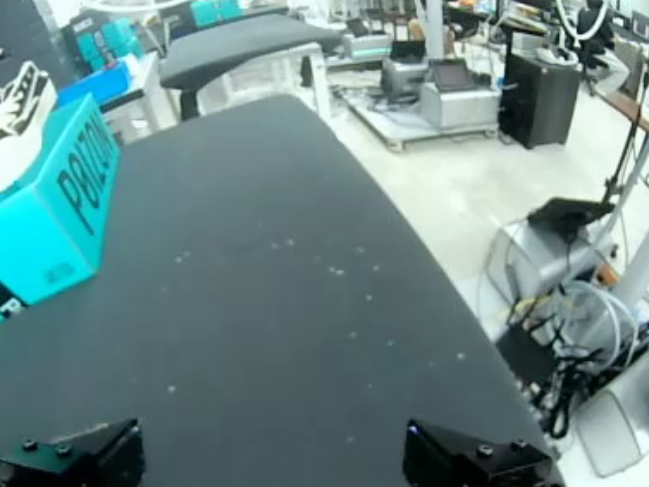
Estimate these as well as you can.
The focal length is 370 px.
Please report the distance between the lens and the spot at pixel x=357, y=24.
116.1 inches
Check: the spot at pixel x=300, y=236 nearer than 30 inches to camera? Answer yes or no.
yes
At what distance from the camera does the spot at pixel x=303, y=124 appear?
25.2 inches
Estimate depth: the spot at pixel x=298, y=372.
11.6 inches
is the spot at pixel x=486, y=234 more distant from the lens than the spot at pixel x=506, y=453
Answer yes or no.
yes
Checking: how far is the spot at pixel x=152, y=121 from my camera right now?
51.1 inches
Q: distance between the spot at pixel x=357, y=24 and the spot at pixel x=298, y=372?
135.4 inches
